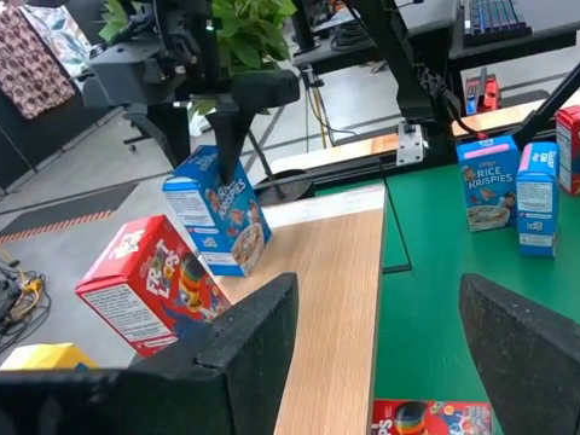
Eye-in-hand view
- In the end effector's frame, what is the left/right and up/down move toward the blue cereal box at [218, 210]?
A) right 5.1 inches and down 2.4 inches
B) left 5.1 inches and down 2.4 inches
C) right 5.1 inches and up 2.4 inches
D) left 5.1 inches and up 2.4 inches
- B
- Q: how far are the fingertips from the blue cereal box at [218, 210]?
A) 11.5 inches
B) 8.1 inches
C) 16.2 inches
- A
